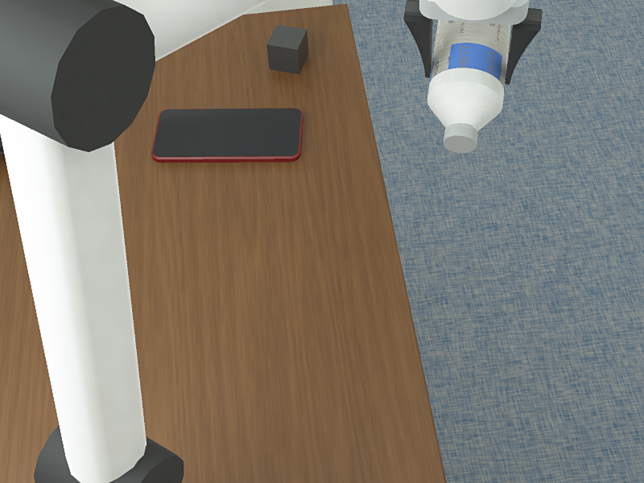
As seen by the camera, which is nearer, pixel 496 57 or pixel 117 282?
pixel 117 282

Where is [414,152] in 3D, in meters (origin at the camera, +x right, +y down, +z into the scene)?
(0.192, -0.183, 2.051)

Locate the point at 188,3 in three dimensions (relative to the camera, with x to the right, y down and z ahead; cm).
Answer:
(-6.1, -10.9, 45.5)

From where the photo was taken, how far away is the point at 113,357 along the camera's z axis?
0.533m

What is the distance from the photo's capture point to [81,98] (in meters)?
0.405

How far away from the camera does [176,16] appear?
0.451 metres

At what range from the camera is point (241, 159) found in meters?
1.011

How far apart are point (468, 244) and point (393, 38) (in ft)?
2.049

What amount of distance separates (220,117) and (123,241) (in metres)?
0.559

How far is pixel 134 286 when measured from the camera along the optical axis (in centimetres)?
92.1

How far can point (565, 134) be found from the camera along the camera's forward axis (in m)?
2.065

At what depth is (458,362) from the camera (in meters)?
1.727

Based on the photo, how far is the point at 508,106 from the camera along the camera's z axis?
83.64 inches

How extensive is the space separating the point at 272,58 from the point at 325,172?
0.169m

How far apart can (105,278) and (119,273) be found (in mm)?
11

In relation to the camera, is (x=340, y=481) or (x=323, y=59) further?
(x=323, y=59)

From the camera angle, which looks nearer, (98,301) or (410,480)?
(98,301)
